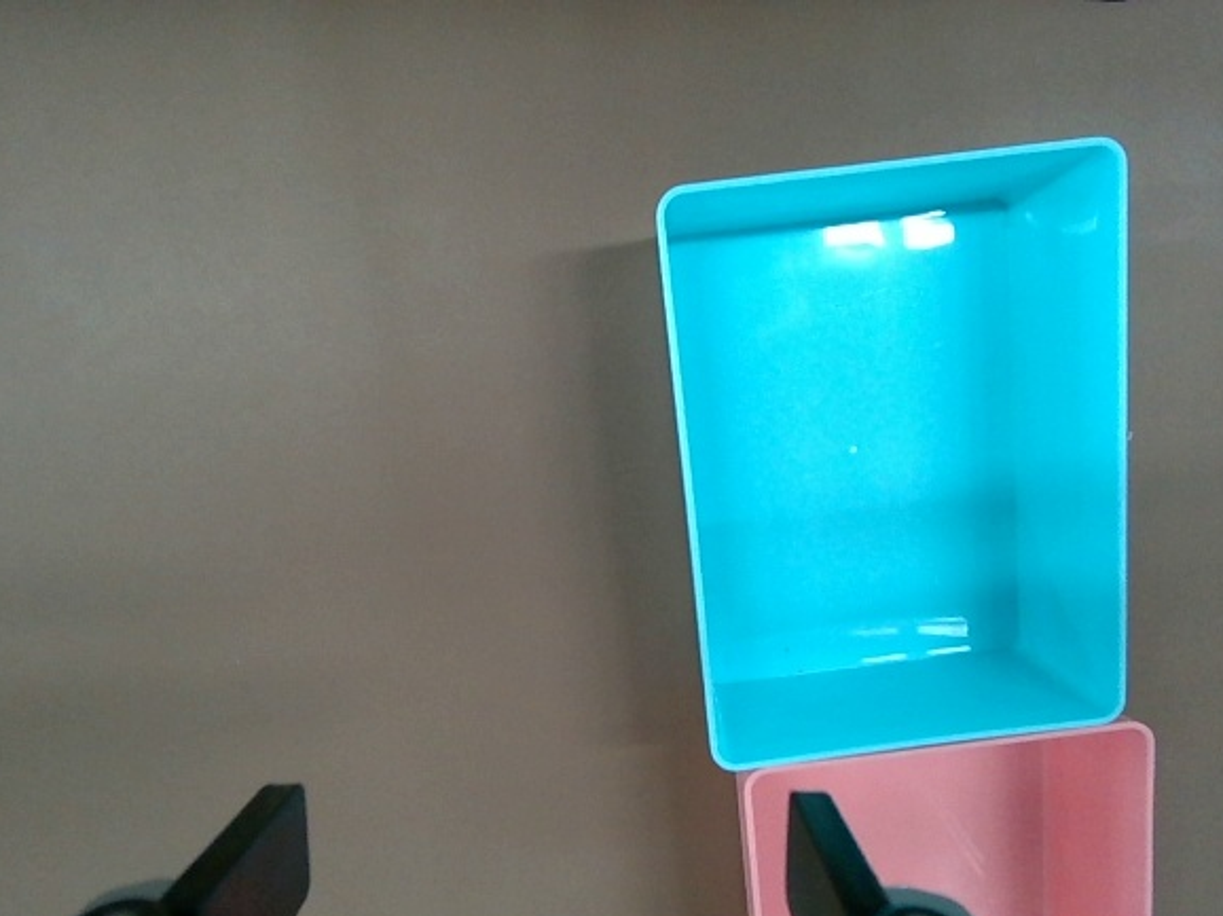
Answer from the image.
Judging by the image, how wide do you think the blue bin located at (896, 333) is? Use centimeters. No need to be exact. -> 25 cm.
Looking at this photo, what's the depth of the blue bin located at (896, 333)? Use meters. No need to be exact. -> 0.52 m.
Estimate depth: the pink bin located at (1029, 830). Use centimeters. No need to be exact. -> 59 cm.
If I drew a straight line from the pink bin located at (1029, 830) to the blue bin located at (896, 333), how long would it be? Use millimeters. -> 373 mm.
